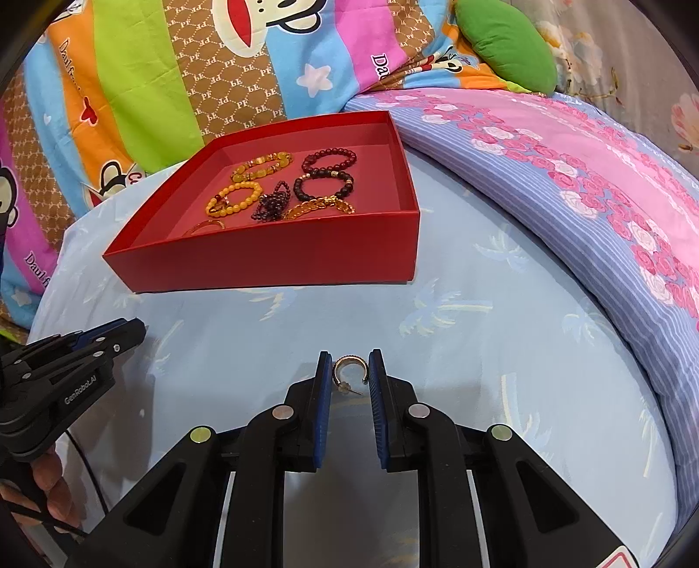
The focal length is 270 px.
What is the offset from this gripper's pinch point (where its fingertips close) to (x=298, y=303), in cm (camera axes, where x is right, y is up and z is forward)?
(-3.3, 3.0, 3.2)

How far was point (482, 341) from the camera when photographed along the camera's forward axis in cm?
13.1

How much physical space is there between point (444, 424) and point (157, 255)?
0.189 meters

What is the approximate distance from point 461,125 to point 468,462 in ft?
1.042

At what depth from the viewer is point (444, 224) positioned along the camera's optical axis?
0.636ft

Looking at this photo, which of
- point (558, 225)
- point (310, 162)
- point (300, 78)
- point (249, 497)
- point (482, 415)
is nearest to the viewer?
point (249, 497)

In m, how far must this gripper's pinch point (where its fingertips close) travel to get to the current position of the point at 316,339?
0.028

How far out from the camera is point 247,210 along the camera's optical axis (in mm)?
239

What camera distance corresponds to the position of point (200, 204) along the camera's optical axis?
0.868 feet

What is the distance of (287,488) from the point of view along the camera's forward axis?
96 mm

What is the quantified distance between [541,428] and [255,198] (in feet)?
0.946

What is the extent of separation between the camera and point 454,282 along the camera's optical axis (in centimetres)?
15.8

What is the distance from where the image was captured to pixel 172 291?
0.597 feet

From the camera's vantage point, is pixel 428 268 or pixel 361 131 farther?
pixel 361 131

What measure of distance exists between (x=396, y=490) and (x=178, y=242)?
176 mm

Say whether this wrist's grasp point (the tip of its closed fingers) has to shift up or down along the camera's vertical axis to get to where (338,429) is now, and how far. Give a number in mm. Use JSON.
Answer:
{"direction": "down", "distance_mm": 25}

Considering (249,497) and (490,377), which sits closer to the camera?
(249,497)

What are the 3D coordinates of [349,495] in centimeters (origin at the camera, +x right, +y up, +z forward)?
(-0.1, -8.6, 9.2)

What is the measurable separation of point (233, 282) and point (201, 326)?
0.120 ft

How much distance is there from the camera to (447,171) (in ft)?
0.814

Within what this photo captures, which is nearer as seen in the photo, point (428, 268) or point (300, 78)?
point (428, 268)

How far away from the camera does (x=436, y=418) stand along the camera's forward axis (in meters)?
0.071

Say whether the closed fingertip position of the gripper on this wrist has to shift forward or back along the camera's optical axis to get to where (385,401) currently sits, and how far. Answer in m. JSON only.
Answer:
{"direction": "back", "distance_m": 0.047}

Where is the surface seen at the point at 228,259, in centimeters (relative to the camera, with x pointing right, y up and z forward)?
(-7.4, 2.1, 15.1)

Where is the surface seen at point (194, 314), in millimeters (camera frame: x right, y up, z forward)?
(-108, -14, 165)

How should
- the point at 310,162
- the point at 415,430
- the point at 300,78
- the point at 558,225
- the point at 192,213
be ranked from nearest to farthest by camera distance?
the point at 415,430
the point at 558,225
the point at 192,213
the point at 310,162
the point at 300,78
